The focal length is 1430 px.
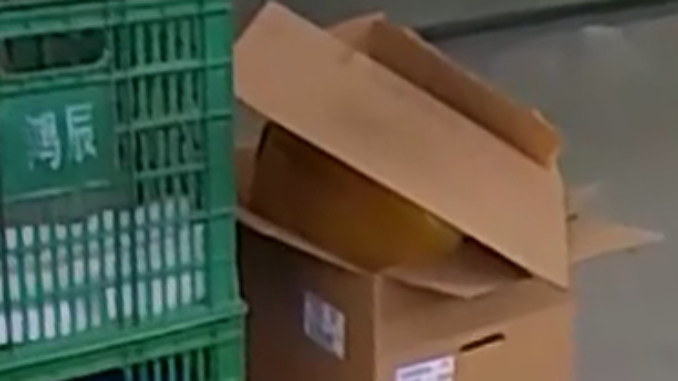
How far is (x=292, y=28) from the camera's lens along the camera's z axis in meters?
2.016

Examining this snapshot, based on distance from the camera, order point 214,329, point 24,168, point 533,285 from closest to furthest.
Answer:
point 24,168
point 214,329
point 533,285

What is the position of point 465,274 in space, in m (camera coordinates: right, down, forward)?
(0.158, 0.105, 1.802)

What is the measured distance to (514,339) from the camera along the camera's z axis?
1.984 meters

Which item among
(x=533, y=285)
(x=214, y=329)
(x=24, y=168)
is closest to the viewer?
(x=24, y=168)

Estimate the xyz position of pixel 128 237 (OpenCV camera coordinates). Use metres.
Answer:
(-0.245, 0.055, 1.654)

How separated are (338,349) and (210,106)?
18.01 inches

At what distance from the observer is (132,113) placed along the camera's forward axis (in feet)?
5.203

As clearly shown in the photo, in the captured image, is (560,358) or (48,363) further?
(560,358)

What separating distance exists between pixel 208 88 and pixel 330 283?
1.232ft

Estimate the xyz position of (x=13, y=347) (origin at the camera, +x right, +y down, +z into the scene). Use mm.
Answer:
(-365, 176, 1589)

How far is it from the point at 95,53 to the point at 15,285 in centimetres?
27.6

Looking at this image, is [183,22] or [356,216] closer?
[183,22]

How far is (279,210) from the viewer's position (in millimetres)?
1864

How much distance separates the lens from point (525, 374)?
200.9cm

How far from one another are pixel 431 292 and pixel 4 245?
580 millimetres

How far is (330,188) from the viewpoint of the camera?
1.814 m

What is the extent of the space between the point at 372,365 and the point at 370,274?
0.156 m

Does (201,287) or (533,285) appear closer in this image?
(201,287)

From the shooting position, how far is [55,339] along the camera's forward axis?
1623 mm

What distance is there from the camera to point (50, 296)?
161.6cm

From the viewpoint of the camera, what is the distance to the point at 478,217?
1954 millimetres

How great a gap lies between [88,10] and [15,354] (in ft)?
1.293
